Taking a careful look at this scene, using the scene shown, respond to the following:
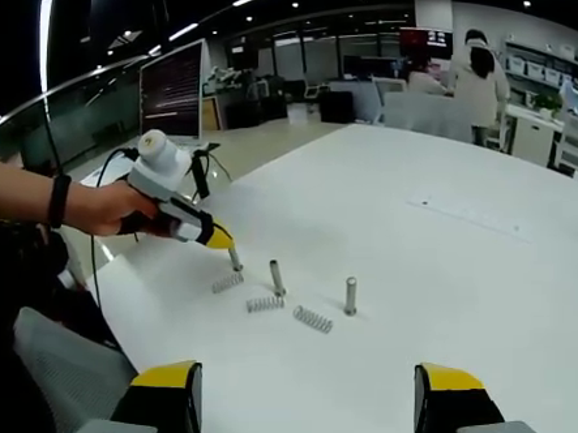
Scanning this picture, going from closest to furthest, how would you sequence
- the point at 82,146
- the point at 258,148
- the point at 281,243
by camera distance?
the point at 281,243 → the point at 258,148 → the point at 82,146

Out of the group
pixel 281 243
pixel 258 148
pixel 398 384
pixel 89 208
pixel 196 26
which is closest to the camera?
pixel 398 384

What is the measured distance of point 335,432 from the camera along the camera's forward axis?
0.206m

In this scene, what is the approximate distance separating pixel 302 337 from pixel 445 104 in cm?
128.3

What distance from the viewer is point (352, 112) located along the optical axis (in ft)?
14.599

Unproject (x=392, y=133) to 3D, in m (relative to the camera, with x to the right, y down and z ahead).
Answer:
(0.411, -0.345, 1.036)

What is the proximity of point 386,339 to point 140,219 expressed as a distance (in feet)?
1.136

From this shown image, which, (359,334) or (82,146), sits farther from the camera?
(82,146)

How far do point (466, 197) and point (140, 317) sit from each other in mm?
707

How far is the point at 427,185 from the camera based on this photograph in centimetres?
61.9

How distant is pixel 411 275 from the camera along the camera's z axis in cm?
37.7

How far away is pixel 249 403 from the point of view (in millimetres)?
245

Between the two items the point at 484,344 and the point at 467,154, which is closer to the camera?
the point at 484,344

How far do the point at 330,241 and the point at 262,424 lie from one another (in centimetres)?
31.8

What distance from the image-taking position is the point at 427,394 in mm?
68

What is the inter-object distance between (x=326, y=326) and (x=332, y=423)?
0.413 feet

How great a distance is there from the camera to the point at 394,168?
0.722 meters

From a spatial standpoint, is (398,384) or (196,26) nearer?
(398,384)

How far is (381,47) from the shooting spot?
4411mm

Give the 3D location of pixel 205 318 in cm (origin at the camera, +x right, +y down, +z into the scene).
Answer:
(-11.9, 14.1, 35.7)

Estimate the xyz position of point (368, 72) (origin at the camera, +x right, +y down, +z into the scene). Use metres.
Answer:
(1.477, -2.825, 4.671)

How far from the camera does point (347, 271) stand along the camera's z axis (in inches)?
15.87

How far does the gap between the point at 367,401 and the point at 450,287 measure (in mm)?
211
